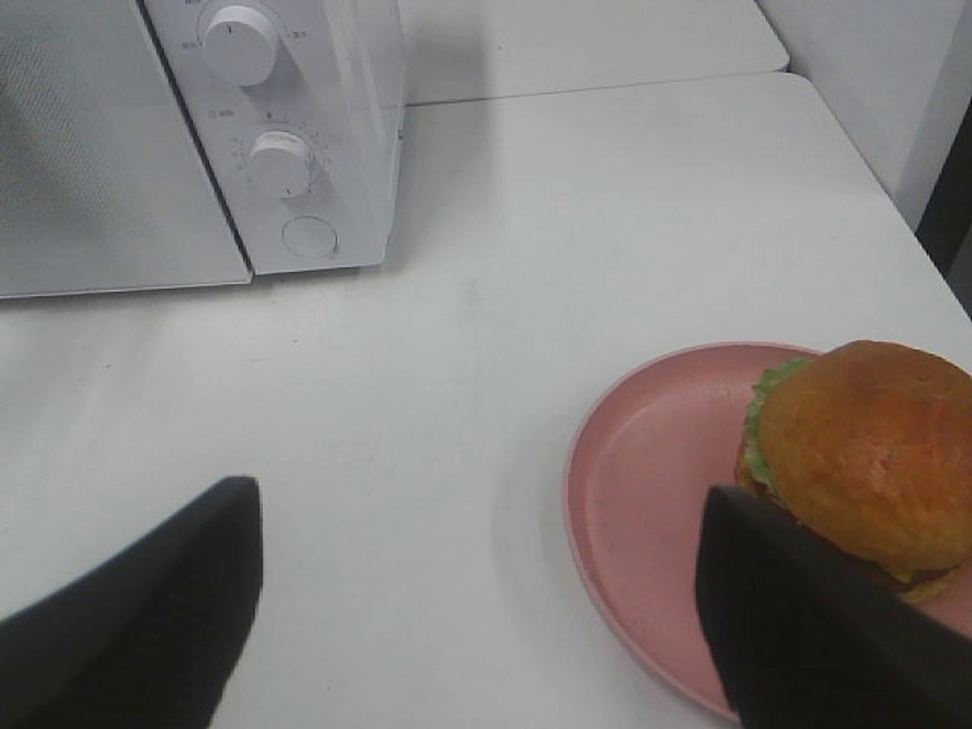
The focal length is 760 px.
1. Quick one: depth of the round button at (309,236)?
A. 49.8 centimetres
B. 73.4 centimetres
A
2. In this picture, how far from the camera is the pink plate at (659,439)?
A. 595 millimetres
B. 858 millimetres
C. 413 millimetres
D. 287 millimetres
C
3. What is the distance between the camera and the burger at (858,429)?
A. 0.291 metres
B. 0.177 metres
A
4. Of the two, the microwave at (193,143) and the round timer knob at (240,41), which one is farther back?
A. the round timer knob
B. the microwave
B
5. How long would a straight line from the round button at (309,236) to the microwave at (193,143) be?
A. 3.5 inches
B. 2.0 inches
A
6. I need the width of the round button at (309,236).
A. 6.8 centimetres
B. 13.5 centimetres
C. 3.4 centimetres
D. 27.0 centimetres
C
